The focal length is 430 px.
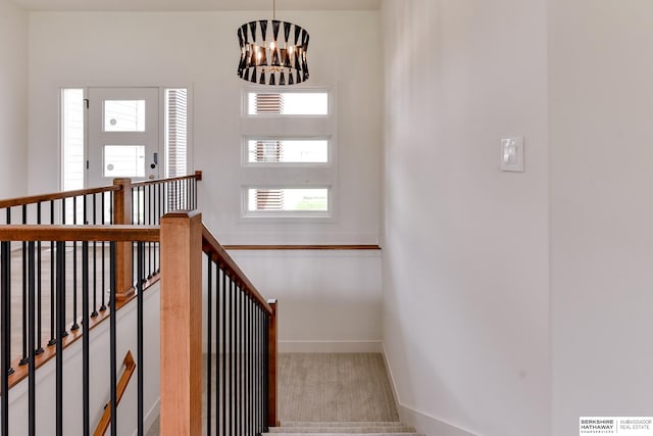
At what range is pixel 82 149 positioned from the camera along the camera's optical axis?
5309 mm

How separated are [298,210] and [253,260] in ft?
2.68

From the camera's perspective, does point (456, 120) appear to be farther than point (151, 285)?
No

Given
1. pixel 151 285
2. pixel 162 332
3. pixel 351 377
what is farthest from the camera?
pixel 351 377

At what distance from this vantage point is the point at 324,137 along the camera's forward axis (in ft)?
17.2

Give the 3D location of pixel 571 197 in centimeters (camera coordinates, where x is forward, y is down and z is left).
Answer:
(122, -6, -69)

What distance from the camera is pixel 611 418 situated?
124 cm

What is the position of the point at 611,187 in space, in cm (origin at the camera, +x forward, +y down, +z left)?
(122, -9, -80)

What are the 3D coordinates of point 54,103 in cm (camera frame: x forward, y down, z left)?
(523, -138, 329)

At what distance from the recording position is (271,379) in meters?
3.23

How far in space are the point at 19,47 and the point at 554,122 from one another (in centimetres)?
596

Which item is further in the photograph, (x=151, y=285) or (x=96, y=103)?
(x=96, y=103)

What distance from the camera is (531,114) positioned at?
133cm

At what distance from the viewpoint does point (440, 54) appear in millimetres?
2332

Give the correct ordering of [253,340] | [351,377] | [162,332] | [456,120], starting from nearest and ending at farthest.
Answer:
1. [162,332]
2. [456,120]
3. [253,340]
4. [351,377]

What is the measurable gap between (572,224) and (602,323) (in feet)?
0.96

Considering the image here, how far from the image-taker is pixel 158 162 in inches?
207

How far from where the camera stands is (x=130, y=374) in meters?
3.30

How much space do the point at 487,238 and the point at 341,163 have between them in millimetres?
3641

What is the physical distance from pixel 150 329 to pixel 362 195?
9.08 feet

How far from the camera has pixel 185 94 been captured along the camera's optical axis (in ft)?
17.2

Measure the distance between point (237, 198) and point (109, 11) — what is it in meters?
2.69

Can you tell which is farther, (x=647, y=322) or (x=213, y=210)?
(x=213, y=210)
